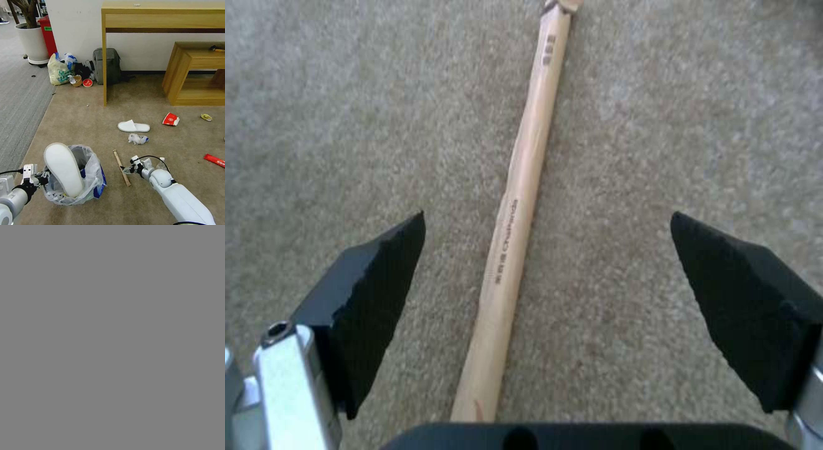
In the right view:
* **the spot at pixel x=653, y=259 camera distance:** 16 centimetres
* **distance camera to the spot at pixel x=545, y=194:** 17 centimetres
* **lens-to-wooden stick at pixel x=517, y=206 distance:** 16 centimetres
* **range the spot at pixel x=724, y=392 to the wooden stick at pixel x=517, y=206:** 12 centimetres
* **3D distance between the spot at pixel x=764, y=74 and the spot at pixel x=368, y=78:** 26 centimetres
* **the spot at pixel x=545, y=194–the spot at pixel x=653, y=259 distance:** 6 centimetres
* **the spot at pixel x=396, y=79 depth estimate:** 20 centimetres
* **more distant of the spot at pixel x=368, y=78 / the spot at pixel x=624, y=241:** the spot at pixel x=368, y=78
